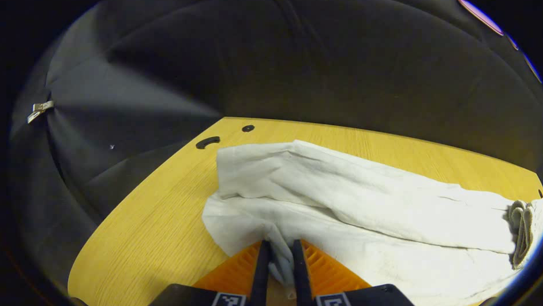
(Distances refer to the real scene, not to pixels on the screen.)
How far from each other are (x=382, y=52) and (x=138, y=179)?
0.580 meters

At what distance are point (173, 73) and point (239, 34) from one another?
160mm

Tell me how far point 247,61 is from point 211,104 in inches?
5.36

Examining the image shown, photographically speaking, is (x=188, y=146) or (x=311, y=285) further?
(x=188, y=146)

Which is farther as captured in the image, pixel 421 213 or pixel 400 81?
pixel 400 81

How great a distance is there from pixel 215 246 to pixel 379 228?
0.486 feet

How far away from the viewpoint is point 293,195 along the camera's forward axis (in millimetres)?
170

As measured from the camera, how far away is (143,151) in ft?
1.251

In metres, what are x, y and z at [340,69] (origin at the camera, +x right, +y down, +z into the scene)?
(0.092, -0.133, 0.221)

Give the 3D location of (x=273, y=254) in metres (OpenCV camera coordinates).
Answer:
(0.001, 0.086, 0.119)

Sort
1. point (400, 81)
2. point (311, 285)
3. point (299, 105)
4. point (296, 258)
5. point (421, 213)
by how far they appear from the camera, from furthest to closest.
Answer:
point (299, 105) → point (400, 81) → point (421, 213) → point (296, 258) → point (311, 285)

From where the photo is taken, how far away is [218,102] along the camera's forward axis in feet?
1.108

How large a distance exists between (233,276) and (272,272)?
0.040m

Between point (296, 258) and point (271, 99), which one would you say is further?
point (271, 99)

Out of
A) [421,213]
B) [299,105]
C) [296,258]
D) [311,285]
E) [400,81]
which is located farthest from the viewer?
[299,105]

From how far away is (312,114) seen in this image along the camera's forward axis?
0.989 ft

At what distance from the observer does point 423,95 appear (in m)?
0.192

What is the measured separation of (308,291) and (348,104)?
27.4 centimetres

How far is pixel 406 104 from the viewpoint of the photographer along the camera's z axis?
218 millimetres

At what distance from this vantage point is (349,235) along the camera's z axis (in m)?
0.129

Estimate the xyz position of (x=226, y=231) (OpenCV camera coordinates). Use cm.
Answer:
(-4.0, 7.7, 14.5)

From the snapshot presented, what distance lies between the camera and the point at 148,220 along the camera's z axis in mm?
165

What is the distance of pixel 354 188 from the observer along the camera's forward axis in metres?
0.165
